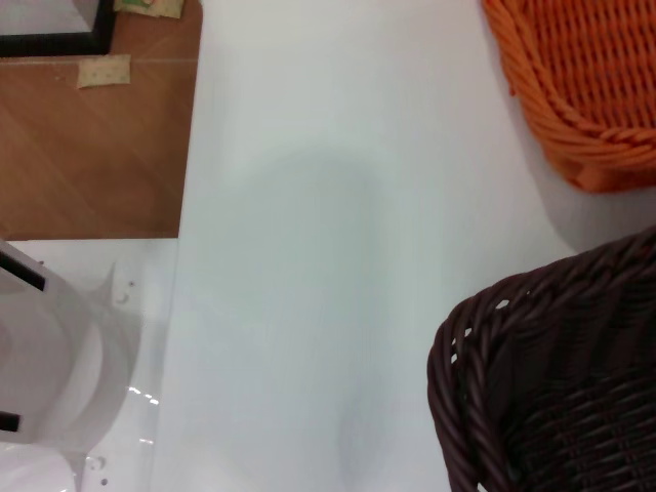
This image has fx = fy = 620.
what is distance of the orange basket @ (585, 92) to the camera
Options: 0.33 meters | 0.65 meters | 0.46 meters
0.33 meters
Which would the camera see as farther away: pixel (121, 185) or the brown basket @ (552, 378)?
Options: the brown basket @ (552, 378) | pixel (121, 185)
pixel (121, 185)
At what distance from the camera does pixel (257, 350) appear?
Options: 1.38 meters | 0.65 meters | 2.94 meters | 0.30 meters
0.30 meters
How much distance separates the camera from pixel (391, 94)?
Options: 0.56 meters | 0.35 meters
0.35 meters
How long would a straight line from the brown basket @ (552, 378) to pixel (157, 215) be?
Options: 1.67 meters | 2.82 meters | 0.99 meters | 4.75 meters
0.99 meters
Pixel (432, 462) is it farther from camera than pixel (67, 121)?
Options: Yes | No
No
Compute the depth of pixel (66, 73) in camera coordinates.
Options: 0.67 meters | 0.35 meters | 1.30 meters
1.30 meters
